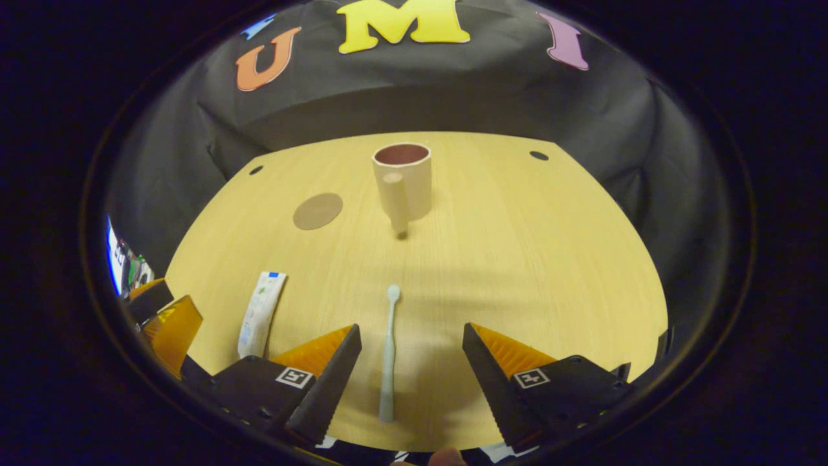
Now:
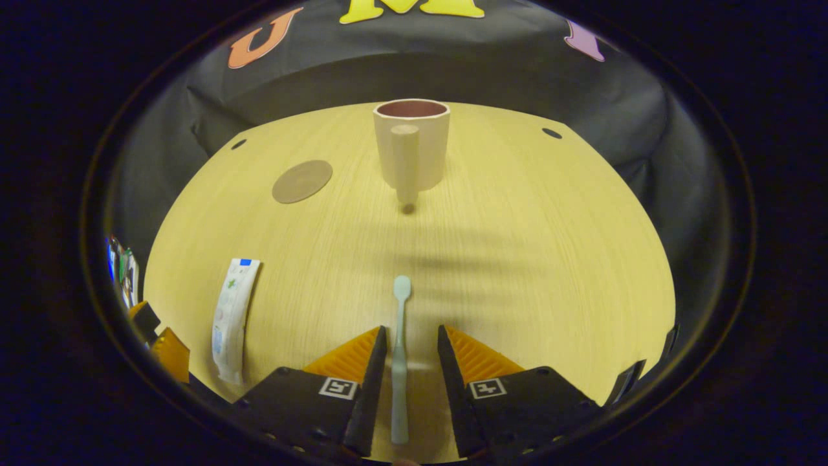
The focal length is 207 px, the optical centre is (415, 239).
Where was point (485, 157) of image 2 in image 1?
[470, 187]
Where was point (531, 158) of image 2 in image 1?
[513, 184]
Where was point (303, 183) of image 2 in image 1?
[319, 213]
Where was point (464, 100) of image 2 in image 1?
[456, 129]
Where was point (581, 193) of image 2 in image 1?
[559, 212]
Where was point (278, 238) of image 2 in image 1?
[300, 257]
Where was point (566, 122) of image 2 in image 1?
[554, 140]
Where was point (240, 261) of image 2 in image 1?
[269, 274]
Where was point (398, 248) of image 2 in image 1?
[393, 266]
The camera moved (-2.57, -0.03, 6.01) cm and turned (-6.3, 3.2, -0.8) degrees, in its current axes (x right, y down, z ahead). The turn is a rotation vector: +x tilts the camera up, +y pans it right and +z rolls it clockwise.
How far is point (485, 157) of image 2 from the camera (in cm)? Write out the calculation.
Same point in image 1: (470, 187)
Lens distortion: too large to triangulate
Depth by eye ≈ 27.7 cm
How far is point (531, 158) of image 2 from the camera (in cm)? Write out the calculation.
Same point in image 1: (513, 184)
Lens distortion: too large to triangulate
Depth by eye ≈ 28.4 cm
